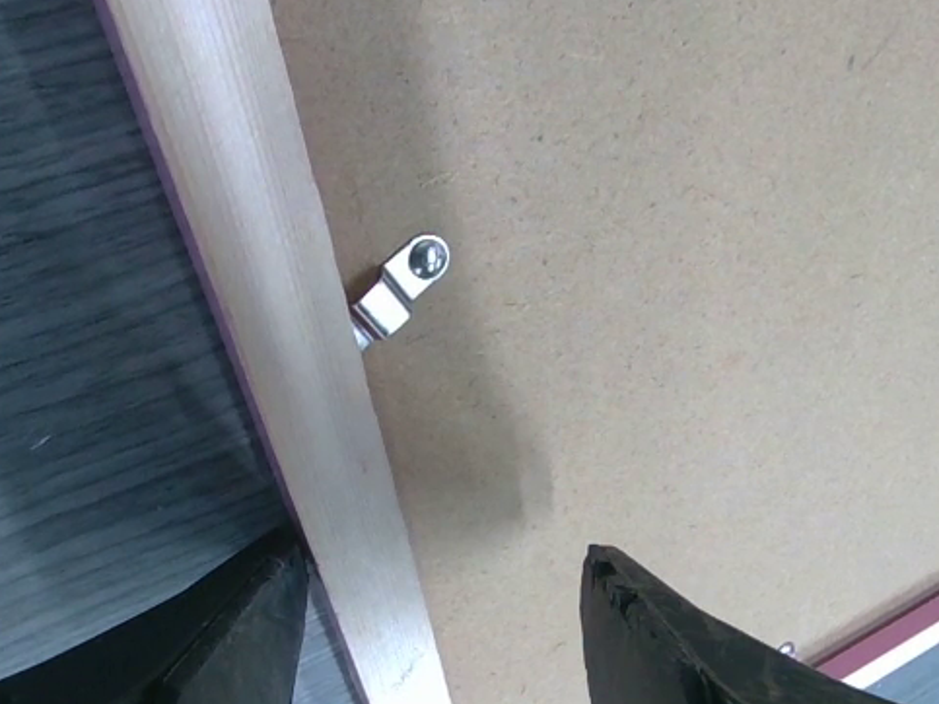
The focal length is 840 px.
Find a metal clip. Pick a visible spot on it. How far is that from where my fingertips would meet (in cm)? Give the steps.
Where the fingertips would meet: at (434, 554), depth ≈ 14.9 cm
Metal clip: at (415, 265), depth ≈ 12.8 cm
Forward = object depth − fingertip depth = 12.8 − 14.9 = -2.1 cm
Right of the fingertips ≈ -0.3 cm
Down from the fingertips ≈ -4.6 cm
Distance = √(forward² + right² + down²) = √((-2.1)² + (-0.3)² + (-4.6)²) = 5.1 cm
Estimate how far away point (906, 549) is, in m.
0.261
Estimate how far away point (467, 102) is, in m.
0.117
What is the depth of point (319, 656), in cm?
17.2
